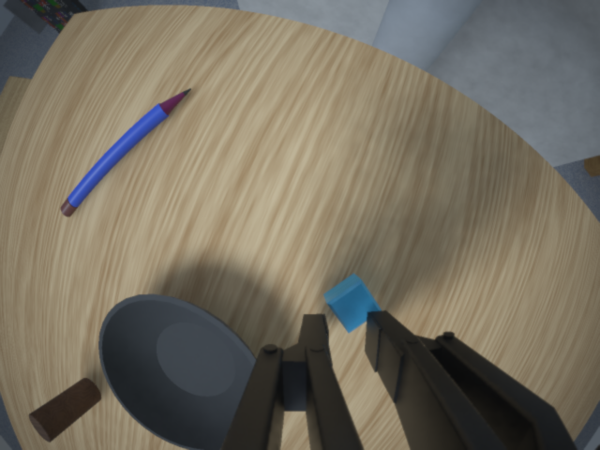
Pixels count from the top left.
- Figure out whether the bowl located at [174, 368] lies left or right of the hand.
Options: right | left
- left
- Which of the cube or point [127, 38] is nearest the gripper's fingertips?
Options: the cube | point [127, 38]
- the cube
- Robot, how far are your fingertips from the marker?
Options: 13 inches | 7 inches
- 7 inches
